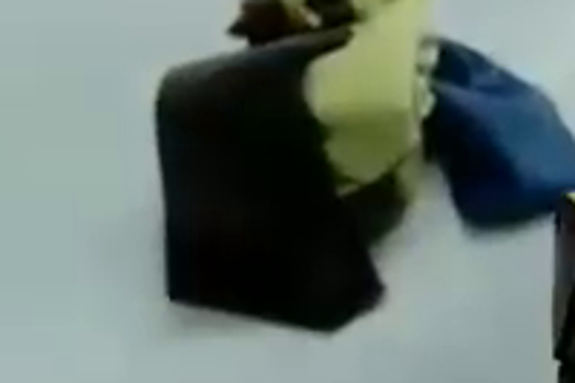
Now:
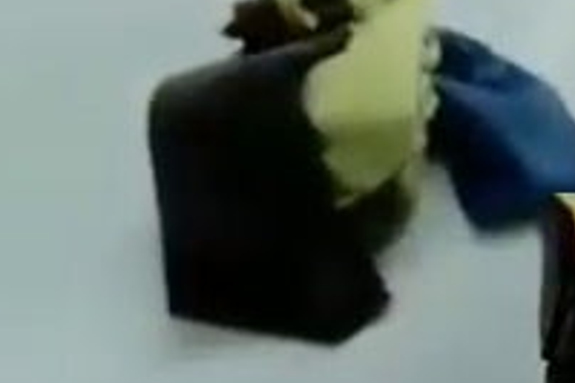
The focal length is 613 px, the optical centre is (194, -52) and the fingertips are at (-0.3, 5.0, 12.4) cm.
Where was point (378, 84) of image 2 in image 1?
[376, 79]
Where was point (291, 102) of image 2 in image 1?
[293, 92]
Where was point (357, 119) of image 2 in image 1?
[357, 110]
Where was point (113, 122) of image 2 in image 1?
[117, 117]
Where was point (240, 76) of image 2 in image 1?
[244, 67]
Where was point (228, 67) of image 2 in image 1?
[233, 59]
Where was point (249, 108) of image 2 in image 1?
[253, 98]
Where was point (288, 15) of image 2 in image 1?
[293, 14]
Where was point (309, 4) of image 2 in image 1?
[313, 4]
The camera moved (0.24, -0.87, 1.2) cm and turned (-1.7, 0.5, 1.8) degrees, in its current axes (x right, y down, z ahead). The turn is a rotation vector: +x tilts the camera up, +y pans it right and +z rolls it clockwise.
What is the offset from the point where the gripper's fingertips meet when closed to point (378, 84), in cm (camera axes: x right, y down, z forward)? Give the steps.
Match in image 1: (376, 79)
Lens distortion: small
With the camera's turn undone = (376, 79) rotated by (1.7, -0.5, -1.8) degrees = (373, 54)
Shift in y = 54 - 84 = -30 px
Pixels from centre = 54 - (-52) = 106 px
Depth = (focal length * move down - pixels from centre * move ahead) / shift = (613 * (-0.87) - 106 * 1.2) / (-30) = (-533.31 - 127.2) / (-30) = -660.51 / (-30) = 22.0 cm
Right of the camera: about 6.9 cm
Down from the camera: about 5.1 cm
From the fingertips = (right, down, depth) - fingertips = (6.9, 5.1, 22.0) - (-0.3, 5.0, 12.4) = (7.2, 0.1, 9.6) cm
Between the fingers? no
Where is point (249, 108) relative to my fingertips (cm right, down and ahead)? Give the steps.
Match in image 1: (253, 98)
Lens distortion: small
With the camera's turn undone = (253, 98) rotated by (1.7, -0.5, -1.8) degrees = (252, 77)
Shift in y = 77 - 108 = -31 px
Pixels from centre = 77 - (-52) = 129 px
Depth = (focal length * move down - pixels from centre * move ahead) / shift = (613 * (-0.87) - 129 * 1.2) / (-31) = (-533.31 - 154.8) / (-31) = -688.11 / (-31) = 22.2 cm
Right of the camera: about 2.1 cm
Down from the camera: about 5.9 cm
From the fingertips = (right, down, depth) - fingertips = (2.1, 5.9, 22.2) - (-0.3, 5.0, 12.4) = (2.4, 0.9, 9.8) cm
Between the fingers? no
